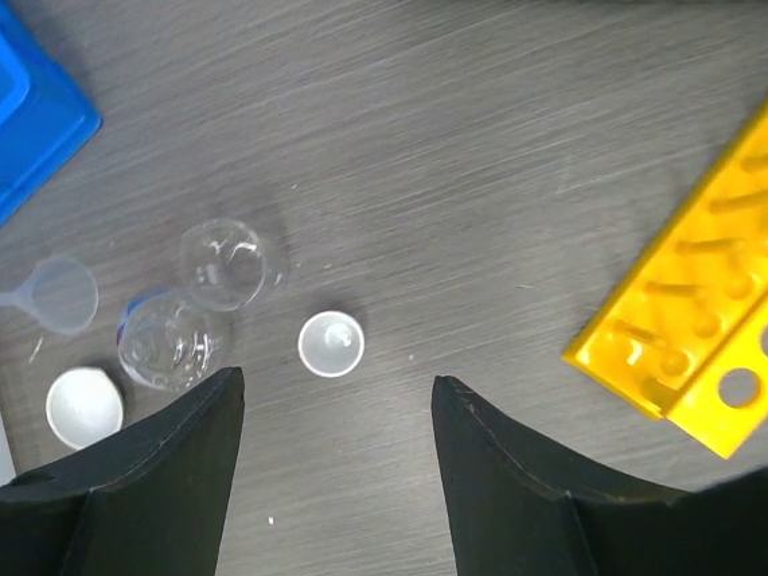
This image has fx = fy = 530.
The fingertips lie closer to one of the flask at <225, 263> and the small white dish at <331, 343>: the small white dish.
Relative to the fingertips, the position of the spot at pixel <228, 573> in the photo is lower.
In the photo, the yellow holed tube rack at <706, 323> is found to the right of the gripper.
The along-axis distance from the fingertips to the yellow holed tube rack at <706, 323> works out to 4.3in.
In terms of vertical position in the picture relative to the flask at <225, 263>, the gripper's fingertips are further down.
